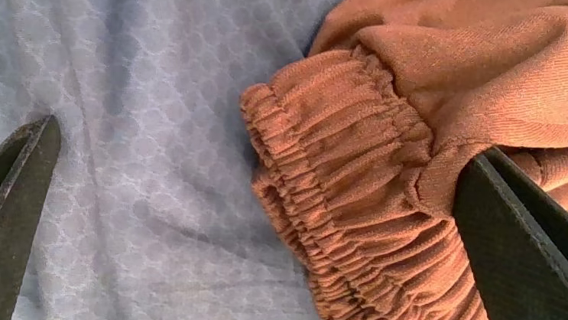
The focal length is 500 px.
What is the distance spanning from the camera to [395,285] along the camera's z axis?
140mm

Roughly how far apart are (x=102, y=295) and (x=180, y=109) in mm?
66

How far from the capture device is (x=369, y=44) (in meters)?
0.142

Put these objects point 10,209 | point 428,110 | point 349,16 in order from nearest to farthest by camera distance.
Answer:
point 10,209 → point 428,110 → point 349,16

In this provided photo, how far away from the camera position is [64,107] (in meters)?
0.134

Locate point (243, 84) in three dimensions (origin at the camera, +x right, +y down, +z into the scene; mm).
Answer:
(-14, -26, 168)

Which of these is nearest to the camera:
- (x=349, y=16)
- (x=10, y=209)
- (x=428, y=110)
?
(x=10, y=209)

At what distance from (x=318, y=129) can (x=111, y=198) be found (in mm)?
67

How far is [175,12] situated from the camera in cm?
14.7

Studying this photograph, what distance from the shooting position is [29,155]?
9.8cm

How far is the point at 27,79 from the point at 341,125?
0.086 meters

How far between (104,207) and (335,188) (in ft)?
0.232

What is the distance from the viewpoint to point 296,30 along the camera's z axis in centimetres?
17.7

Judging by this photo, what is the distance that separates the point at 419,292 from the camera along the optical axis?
0.139 meters

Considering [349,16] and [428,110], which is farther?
[349,16]

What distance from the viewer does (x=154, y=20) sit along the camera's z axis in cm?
14.4

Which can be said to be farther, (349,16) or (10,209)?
(349,16)

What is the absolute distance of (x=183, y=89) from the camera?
15.5 centimetres

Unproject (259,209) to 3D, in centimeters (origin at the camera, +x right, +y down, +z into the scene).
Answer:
(-1.0, 1.8, 18.6)

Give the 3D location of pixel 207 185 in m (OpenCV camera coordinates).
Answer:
(-0.027, 0.009, 0.170)

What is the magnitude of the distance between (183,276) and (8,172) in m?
0.092

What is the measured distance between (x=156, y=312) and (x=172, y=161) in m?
0.055
